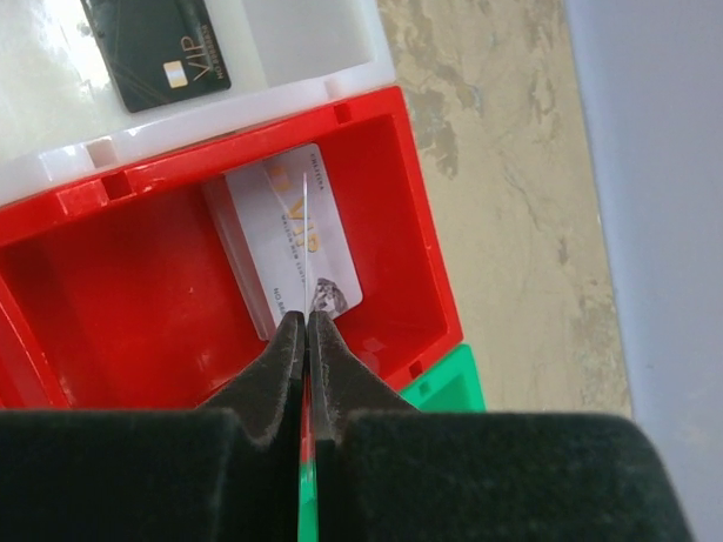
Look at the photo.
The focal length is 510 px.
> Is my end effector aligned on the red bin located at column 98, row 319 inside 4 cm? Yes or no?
no
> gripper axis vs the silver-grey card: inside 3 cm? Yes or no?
no
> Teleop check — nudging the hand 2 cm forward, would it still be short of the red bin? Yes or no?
yes
